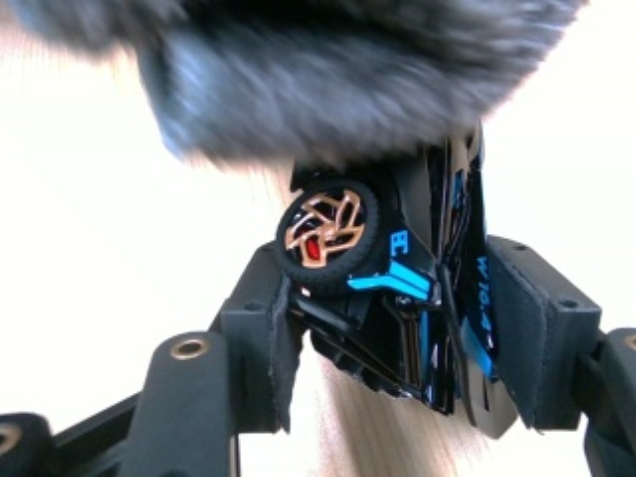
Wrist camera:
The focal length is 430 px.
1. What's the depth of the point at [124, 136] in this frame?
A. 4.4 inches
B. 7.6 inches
B
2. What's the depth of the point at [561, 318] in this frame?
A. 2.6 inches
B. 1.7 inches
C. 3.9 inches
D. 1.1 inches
A
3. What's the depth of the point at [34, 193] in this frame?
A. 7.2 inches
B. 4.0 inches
A
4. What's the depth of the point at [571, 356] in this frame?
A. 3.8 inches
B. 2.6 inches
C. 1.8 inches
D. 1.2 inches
B
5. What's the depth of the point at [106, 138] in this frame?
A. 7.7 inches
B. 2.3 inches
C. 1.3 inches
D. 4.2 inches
A
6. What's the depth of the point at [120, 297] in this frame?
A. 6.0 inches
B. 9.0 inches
A
